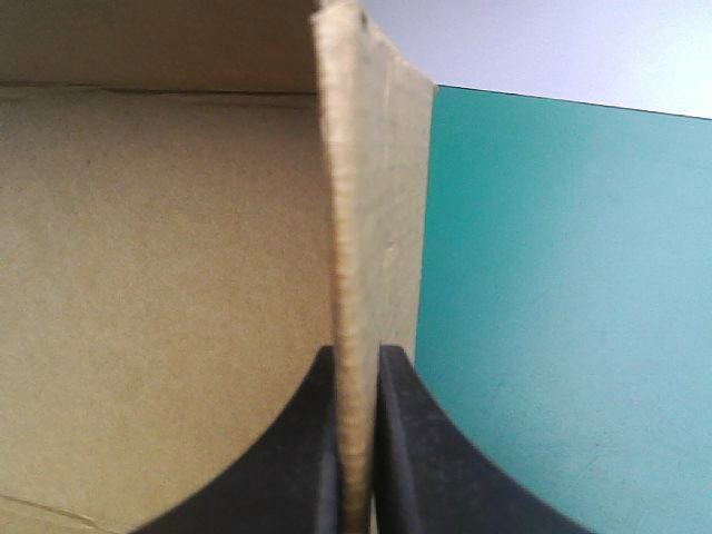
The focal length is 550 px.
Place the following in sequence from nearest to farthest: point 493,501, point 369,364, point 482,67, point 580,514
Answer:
point 493,501 → point 369,364 → point 580,514 → point 482,67

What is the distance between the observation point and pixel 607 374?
42.4cm

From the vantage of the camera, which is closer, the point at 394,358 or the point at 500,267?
the point at 394,358

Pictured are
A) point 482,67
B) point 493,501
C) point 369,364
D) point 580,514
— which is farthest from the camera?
point 482,67

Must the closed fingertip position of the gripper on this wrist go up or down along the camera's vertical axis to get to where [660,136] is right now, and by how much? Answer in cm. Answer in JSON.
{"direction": "up", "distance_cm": 12.8}

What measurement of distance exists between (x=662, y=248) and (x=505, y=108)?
213mm

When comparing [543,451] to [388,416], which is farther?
[543,451]

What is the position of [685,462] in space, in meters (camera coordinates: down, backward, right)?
(0.152, -0.381, 0.228)

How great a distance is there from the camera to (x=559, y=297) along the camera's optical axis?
464mm

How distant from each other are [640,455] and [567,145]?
282 millimetres

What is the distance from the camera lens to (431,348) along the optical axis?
0.478m

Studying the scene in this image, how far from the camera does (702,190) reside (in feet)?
1.539

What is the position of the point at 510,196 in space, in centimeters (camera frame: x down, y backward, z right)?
(-4.3, -52.6, 14.8)

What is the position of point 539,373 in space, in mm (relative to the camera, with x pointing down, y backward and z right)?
(105, -440, 147)

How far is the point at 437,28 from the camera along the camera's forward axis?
2.219 ft

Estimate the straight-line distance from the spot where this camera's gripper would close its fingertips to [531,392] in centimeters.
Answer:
35.3

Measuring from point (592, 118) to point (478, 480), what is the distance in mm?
537

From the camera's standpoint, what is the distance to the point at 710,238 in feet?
1.467

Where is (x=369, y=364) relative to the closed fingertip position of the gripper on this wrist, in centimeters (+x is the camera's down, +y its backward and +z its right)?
(-1.1, 2.6, 0.1)

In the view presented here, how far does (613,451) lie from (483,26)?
48.0cm

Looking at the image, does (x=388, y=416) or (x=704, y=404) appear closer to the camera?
(x=388, y=416)

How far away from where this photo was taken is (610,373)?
42.4 cm

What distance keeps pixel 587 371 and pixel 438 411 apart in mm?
384

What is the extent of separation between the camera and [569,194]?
508mm

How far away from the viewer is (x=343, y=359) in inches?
3.52

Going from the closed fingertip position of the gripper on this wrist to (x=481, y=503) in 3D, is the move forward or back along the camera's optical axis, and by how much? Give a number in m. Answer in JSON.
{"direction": "back", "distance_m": 0.057}

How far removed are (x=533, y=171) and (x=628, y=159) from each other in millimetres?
82
